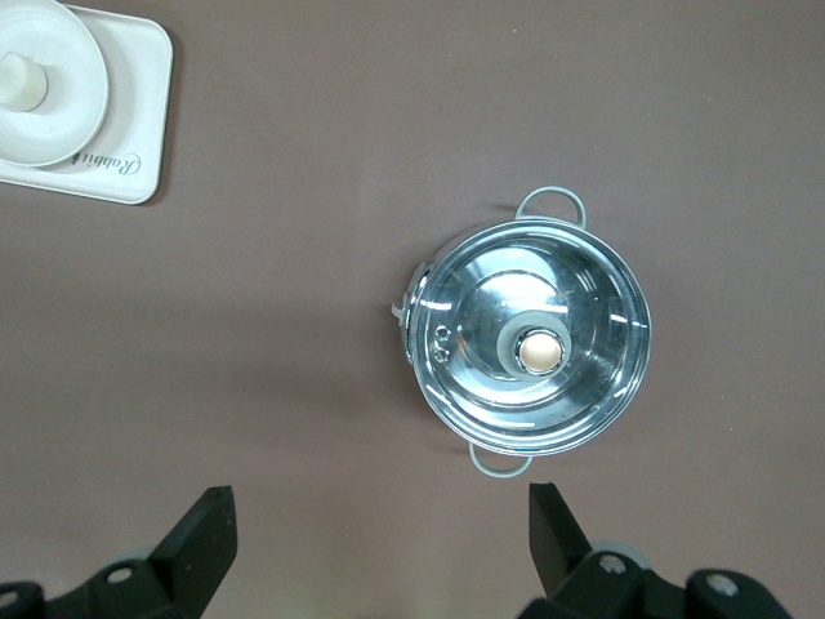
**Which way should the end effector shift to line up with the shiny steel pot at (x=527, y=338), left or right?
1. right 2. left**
1

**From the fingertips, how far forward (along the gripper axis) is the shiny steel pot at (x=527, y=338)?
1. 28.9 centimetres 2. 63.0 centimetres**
1

